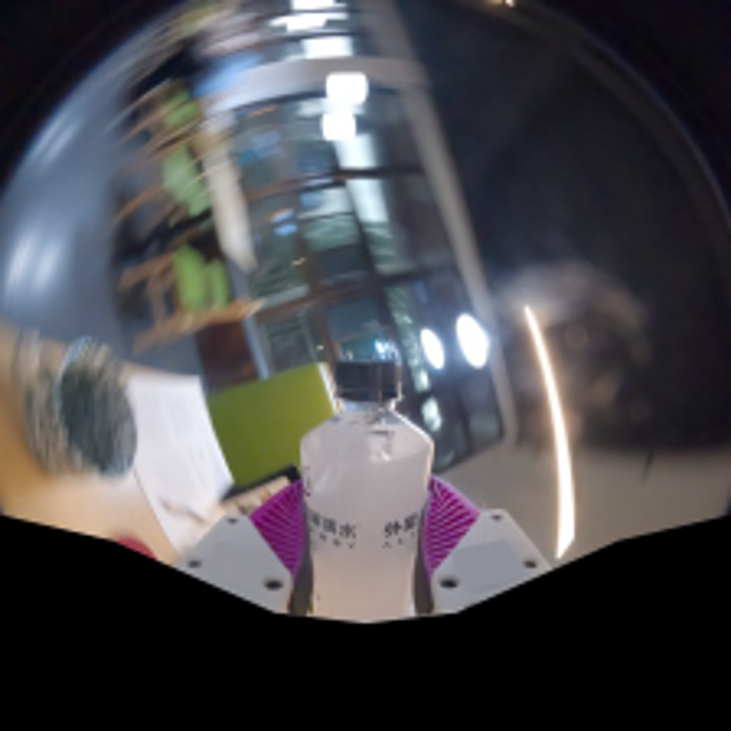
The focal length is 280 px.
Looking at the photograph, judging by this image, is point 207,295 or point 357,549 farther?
point 207,295

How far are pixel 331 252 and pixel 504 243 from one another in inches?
72.96

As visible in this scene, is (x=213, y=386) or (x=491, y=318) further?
(x=491, y=318)

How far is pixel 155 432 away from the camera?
0.996 feet

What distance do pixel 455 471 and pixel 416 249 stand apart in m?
2.67

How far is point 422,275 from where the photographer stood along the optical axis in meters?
3.15

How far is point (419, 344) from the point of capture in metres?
3.18

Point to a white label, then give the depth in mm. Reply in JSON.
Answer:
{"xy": [363, 491], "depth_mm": 96}

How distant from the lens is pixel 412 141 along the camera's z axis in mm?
2770

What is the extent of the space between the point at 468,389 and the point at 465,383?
0.314ft

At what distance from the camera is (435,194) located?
2.97 metres

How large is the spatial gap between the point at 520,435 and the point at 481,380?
0.91 m

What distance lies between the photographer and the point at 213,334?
2.49 meters

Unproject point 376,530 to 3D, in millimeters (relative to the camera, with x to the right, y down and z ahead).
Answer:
(4, 65, 98)

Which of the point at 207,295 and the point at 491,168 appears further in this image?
the point at 491,168

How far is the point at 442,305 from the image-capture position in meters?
3.22

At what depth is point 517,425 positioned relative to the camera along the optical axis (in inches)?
126.59

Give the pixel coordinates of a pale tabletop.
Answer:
(106, 504)

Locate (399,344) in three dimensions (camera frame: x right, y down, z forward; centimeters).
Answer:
(35.8, -21.7, 313.9)
